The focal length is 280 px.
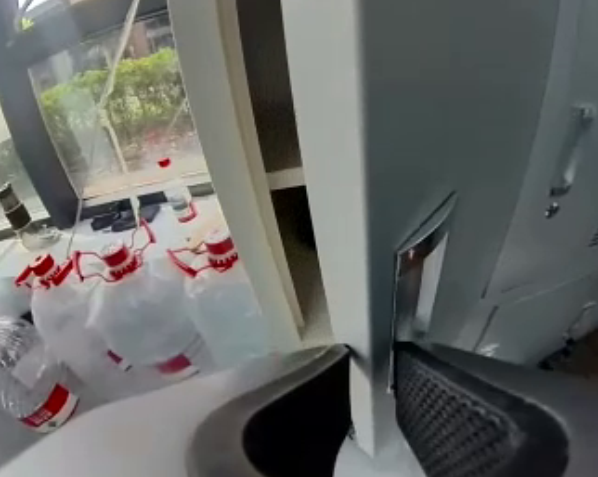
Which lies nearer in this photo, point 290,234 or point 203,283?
point 290,234

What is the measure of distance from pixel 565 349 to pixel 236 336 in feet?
2.786

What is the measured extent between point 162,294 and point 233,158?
0.552 metres

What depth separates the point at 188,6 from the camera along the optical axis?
0.459 ft

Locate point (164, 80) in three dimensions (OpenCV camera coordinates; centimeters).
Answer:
(-47.2, -51.1, 84.6)

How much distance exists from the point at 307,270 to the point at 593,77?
0.452m

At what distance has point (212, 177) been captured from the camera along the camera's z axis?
0.216m

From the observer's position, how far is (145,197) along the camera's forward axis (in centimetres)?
105.8

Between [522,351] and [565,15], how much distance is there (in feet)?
2.103

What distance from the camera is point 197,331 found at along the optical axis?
0.679m

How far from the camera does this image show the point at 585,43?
13.0 centimetres

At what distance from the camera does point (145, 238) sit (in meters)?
0.678

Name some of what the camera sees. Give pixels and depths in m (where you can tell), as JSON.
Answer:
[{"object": "bottles", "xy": [119, 309], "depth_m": 0.630}, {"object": "door", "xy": [398, 19]}]

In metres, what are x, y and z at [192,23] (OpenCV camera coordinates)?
(-0.073, -0.130, 0.146)

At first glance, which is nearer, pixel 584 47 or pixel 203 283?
pixel 584 47

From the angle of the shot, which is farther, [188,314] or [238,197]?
[188,314]

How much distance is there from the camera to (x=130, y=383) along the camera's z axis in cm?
74.0

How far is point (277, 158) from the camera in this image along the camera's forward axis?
0.301 meters
